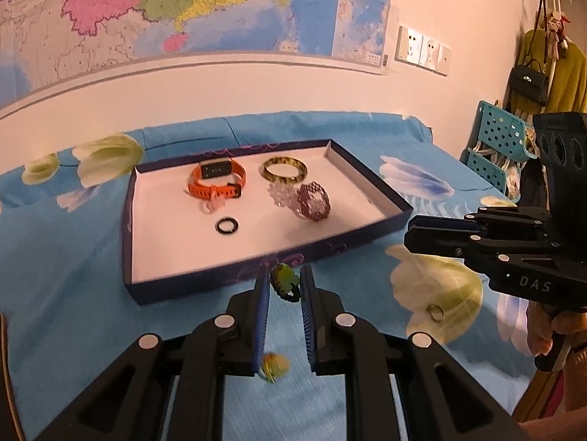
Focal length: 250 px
Estimate how far from the lens the orange watch is.

around 31.5 cm

Find the true width of the orange watch.

around 7.2 cm

What's the camera's distance to the blue flowered cloth?

around 16.1 cm

